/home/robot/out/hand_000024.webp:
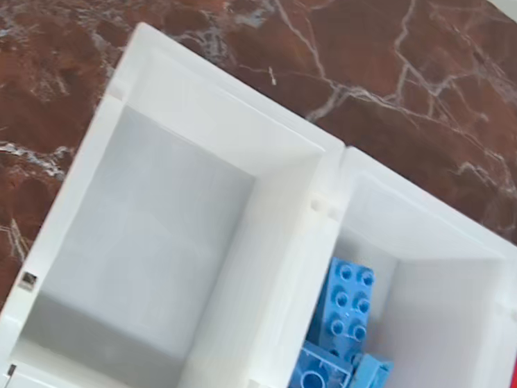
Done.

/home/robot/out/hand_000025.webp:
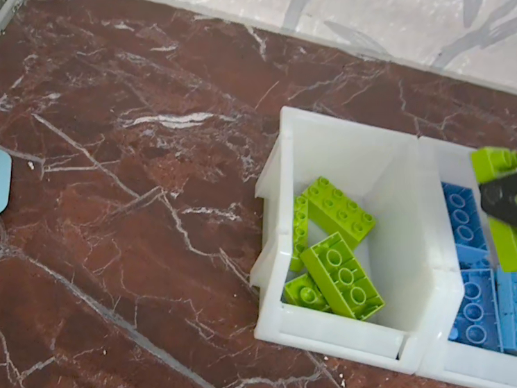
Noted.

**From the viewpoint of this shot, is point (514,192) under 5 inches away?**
no

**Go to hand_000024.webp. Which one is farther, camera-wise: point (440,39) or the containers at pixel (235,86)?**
In terms of distance to the camera, between point (440,39) and the containers at pixel (235,86) the larger belongs to point (440,39).

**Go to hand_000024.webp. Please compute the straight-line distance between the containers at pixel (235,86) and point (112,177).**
As the crow flies, the containers at pixel (235,86) to point (112,177) is 3.7 inches.

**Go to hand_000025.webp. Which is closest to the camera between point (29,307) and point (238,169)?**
Comparing point (29,307) and point (238,169), the smaller distance from the camera belongs to point (29,307).

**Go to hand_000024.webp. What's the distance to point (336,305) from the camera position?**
Looking through the camera, point (336,305) is about 12.1 inches away.

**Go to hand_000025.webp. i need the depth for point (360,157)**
Point (360,157) sits 18.0 inches from the camera.

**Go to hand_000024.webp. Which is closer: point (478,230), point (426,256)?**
Measured from the camera, the closer of point (478,230) and point (426,256) is point (478,230).

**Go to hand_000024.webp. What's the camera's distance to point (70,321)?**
Point (70,321) is at a depth of 9.9 inches.

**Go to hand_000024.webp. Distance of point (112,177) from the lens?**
The scene depth at point (112,177) is 10.7 inches.

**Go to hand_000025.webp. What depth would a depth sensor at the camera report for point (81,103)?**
The estimated depth of point (81,103) from the camera is 18.2 inches.

